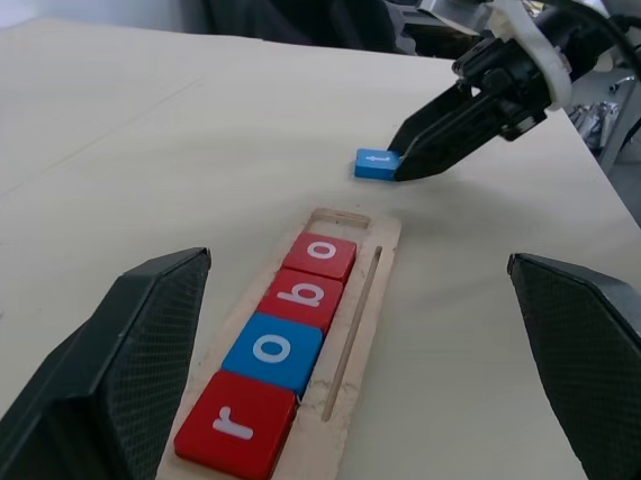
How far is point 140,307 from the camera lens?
0.223 feet

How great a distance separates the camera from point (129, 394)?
63mm

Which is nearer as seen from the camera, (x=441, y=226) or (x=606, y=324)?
(x=606, y=324)

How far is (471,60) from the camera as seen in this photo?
25.9cm

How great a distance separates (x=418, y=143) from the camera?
0.870ft

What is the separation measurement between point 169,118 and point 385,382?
1.016ft

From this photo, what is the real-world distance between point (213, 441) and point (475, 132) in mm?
210

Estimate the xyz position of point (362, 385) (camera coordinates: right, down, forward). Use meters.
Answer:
(0.015, 0.053, 0.161)

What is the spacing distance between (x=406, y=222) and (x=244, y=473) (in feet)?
0.54

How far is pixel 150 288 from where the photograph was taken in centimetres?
7.2

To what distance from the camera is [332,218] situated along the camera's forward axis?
0.25 meters

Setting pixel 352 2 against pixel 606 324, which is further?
pixel 352 2

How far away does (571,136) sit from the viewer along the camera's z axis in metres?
0.37

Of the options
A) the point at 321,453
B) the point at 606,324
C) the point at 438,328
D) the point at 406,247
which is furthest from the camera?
the point at 406,247

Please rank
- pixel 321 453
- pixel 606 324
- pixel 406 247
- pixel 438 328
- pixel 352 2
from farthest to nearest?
pixel 352 2
pixel 406 247
pixel 438 328
pixel 321 453
pixel 606 324

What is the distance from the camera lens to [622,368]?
2.52 inches

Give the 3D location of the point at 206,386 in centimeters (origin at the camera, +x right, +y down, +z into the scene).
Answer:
(-3.8, 4.9, 14.9)

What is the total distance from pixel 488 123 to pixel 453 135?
2.0 centimetres

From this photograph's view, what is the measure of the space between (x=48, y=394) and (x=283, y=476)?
0.09 meters

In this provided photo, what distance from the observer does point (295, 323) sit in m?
0.17

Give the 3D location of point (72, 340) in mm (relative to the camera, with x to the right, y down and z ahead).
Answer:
(-35, 14, 63)

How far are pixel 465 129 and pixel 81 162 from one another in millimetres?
254

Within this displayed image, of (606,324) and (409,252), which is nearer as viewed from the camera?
(606,324)
